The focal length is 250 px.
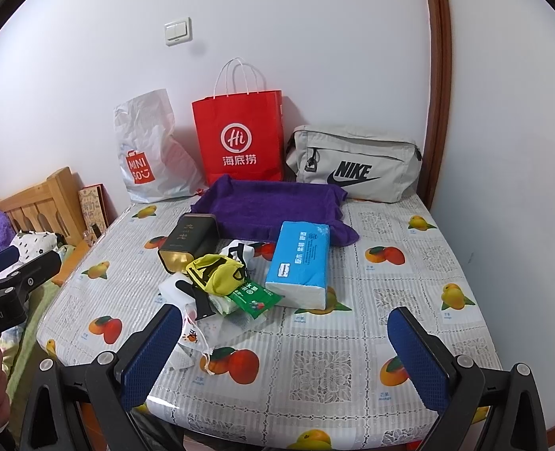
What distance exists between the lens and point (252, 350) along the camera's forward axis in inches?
12.18

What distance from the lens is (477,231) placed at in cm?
49.7

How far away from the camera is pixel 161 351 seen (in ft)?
0.271

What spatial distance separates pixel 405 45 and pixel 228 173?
0.692 m

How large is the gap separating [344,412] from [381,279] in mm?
244

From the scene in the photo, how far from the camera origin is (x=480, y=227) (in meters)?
0.482

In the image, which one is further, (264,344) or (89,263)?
(89,263)

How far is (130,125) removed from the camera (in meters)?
0.522

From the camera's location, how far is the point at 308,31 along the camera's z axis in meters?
0.543

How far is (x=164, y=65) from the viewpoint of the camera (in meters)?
0.607

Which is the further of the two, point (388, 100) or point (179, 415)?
point (388, 100)

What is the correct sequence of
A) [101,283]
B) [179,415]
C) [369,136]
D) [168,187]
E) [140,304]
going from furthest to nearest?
[168,187] > [369,136] > [101,283] > [140,304] > [179,415]

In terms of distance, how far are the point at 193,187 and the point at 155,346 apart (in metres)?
0.670

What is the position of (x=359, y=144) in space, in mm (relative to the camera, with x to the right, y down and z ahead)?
(213, -215, 592)

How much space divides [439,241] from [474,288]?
0.703 feet

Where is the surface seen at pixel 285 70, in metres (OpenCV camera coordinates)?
(0.019, -0.460, 0.620)

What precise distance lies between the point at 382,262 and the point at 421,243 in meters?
0.126

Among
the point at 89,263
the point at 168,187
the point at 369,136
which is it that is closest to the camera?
the point at 89,263

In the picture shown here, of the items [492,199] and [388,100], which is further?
[388,100]

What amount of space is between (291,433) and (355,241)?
0.378 m

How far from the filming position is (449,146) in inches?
23.74

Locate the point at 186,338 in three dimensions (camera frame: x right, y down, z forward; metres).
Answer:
(-0.134, 0.164, 0.313)

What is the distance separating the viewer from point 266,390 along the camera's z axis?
258mm
